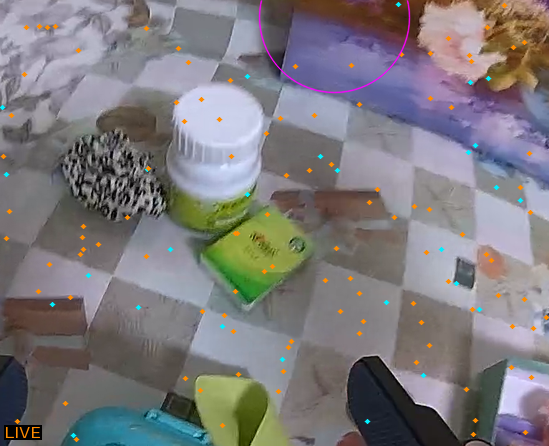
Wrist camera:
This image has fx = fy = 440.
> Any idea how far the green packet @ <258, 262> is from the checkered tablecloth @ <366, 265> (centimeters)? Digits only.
8.8
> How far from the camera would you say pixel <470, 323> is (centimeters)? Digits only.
31.0
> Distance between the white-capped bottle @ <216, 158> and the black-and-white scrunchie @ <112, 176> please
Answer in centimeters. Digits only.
9.4
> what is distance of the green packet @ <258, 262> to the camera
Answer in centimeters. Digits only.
27.9
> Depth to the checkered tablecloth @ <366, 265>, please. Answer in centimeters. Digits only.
32.0
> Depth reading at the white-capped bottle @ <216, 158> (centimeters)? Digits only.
23.3
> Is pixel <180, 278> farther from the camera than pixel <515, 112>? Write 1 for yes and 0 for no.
0
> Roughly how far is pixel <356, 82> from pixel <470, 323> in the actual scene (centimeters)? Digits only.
23.5
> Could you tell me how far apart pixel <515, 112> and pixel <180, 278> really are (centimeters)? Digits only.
34.9
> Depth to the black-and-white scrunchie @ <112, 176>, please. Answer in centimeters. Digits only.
28.4
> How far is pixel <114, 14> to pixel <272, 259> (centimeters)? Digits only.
35.8
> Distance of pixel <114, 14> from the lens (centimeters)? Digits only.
44.4
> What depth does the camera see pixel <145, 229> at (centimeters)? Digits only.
30.3
